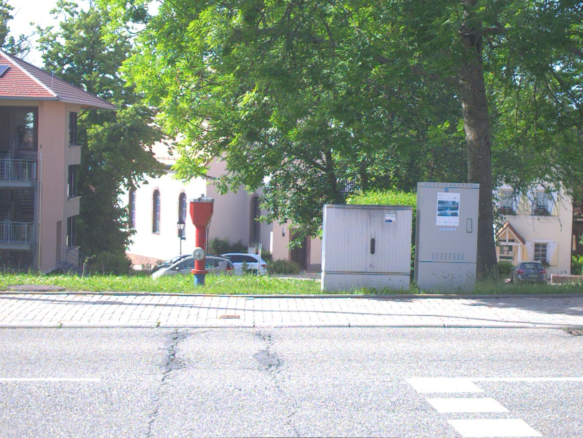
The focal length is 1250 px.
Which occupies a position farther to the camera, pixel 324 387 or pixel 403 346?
pixel 403 346

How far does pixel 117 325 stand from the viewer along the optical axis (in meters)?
13.2

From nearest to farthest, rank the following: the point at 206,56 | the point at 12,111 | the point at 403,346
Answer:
the point at 403,346 → the point at 206,56 → the point at 12,111

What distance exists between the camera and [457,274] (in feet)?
52.3

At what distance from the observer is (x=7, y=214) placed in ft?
216

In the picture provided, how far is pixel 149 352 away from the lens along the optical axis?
11303 millimetres

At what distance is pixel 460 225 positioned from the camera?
1594cm

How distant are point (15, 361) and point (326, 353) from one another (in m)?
2.75

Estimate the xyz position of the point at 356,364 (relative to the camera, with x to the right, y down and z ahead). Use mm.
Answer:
(564, 1242, 10765)

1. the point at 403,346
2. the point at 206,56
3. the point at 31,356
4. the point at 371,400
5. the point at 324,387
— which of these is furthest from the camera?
the point at 206,56

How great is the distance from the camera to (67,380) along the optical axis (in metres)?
9.84

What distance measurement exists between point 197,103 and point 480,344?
5.87m

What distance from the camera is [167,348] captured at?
11562 mm

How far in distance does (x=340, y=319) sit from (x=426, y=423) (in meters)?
5.49

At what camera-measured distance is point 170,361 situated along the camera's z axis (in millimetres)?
10886

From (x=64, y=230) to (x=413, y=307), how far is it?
2076 inches

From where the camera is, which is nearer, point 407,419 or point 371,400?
point 407,419

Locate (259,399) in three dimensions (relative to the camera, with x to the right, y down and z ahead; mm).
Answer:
(-229, 1289, 9019)

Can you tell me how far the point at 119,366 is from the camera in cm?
1062

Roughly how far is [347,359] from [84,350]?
2.43 meters

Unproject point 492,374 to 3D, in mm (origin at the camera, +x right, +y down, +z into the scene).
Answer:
(1659, 1271, 10291)

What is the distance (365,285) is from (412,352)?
4.35 meters
